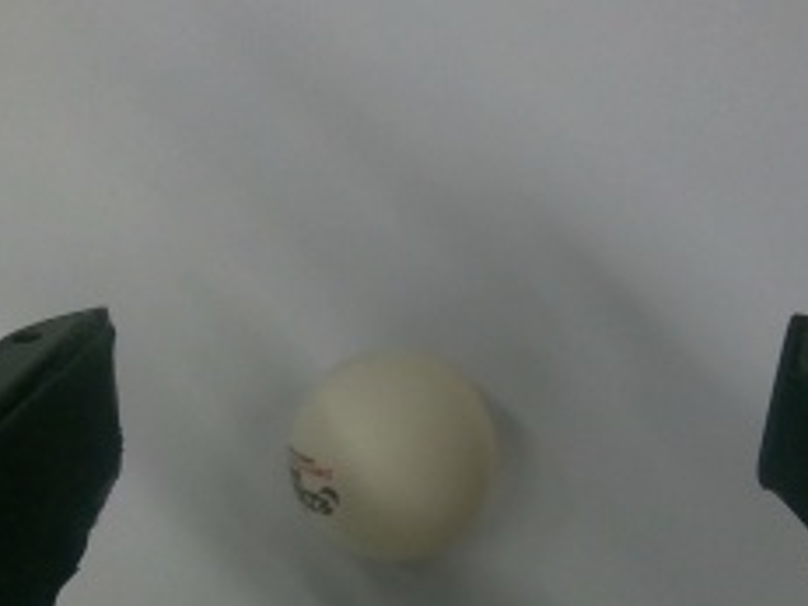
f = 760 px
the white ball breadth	0.037 m
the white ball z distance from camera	0.133 m
